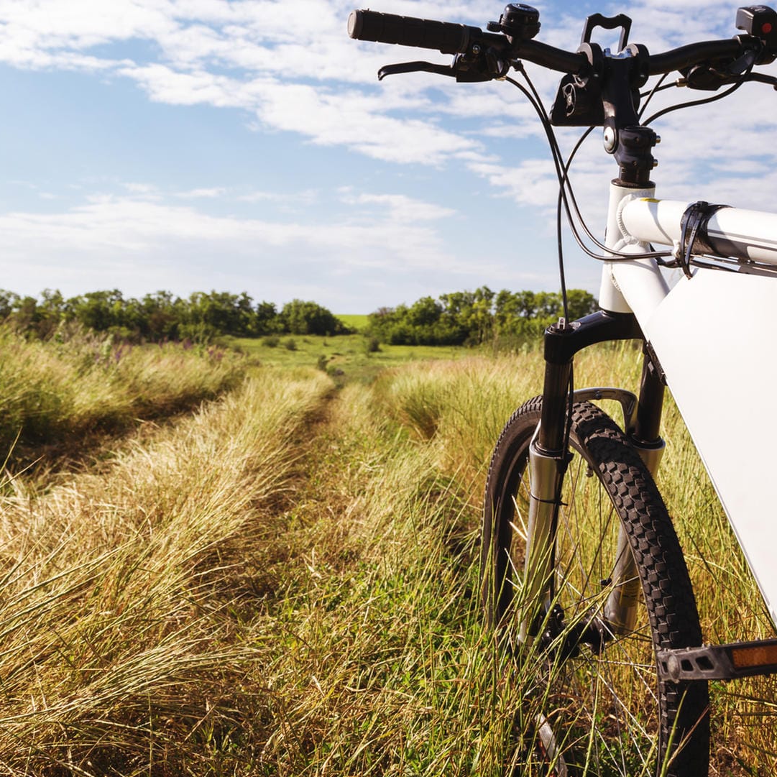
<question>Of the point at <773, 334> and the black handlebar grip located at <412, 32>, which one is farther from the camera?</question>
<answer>The black handlebar grip located at <412, 32>.</answer>
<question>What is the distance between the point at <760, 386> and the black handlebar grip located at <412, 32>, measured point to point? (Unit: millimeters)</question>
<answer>529mm.</answer>
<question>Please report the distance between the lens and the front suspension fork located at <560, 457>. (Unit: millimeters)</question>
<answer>1033mm.</answer>
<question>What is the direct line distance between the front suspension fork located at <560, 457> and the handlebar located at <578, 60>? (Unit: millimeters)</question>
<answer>495mm.</answer>
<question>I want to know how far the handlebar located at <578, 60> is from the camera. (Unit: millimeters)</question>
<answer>940mm.</answer>
